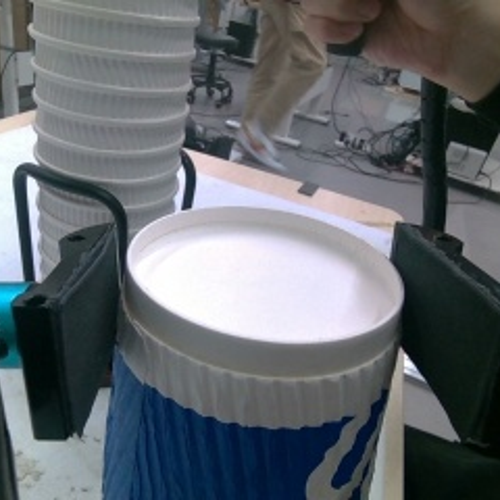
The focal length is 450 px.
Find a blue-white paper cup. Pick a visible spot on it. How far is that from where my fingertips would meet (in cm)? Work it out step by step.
Where the fingertips would meet: at (253, 279), depth ≈ 11.4 cm
Blue-white paper cup: at (259, 342), depth ≈ 7.4 cm
Ahead = object depth - fingertip depth = 7.4 - 11.4 = -4.0 cm
Right of the fingertips ≈ -0.2 cm
Down from the fingertips ≈ 0.8 cm
Total distance = sqrt(ahead^2 + right^2 + down^2) = sqrt((-4.0)^2 + (-0.2)^2 + 0.8^2) = 4.1 cm
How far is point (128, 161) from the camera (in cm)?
21.8
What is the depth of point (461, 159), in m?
2.605
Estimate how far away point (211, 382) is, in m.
0.076
